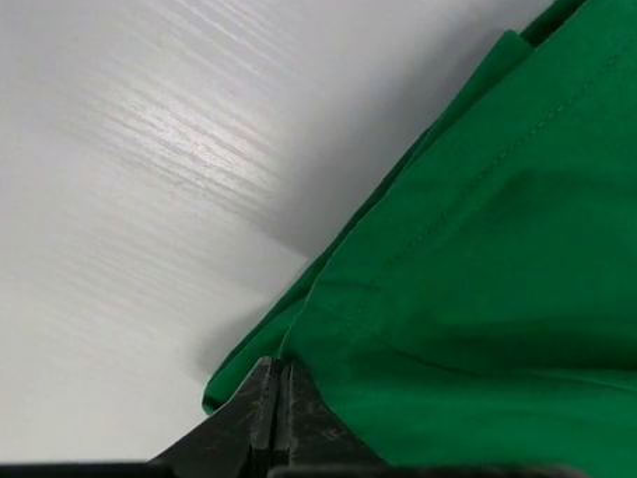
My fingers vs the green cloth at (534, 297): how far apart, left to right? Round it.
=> right by 0.08 metres
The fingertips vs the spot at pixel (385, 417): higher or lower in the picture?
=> higher
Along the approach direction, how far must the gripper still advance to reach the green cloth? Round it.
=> roughly 0.03 metres
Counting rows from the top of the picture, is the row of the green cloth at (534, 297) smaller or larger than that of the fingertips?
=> smaller
